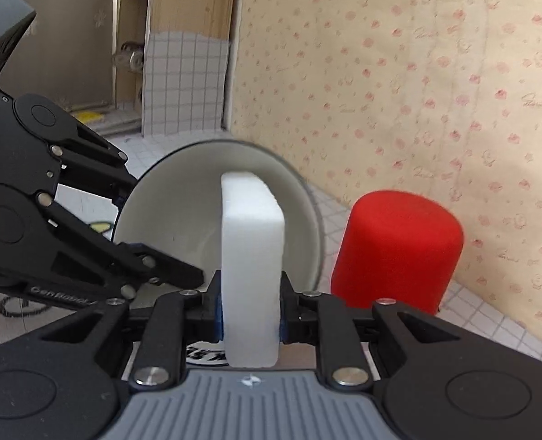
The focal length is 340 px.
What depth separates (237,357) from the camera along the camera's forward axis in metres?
0.101

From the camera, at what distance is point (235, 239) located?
0.094m

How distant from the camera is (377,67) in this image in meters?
0.283

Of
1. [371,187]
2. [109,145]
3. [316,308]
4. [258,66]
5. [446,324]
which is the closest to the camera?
[446,324]

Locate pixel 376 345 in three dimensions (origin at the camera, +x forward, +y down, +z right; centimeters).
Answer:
(8.5, 3.4, 2.9)

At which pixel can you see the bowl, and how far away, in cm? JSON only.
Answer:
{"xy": [179, 192], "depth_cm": 18.8}

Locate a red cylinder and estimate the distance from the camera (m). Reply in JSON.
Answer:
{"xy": [397, 251], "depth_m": 0.172}

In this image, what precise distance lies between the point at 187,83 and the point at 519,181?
440 mm

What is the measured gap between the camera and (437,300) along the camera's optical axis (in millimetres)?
186

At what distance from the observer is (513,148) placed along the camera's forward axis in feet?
0.658

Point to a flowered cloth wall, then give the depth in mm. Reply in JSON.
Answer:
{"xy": [433, 60], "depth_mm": 235}

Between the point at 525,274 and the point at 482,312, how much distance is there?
48mm

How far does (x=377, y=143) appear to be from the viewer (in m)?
0.314

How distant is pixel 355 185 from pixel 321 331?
0.953 feet

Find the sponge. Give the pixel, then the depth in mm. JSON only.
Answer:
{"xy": [252, 246], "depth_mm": 95}

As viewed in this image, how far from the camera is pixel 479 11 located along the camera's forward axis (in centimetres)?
18.5

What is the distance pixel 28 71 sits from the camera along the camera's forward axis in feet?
1.452

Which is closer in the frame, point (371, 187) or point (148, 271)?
point (148, 271)

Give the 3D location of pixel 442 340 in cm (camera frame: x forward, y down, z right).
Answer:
(7.2, 3.0, 4.2)

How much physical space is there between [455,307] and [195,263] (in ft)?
0.663

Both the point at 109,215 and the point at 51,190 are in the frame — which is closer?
the point at 51,190
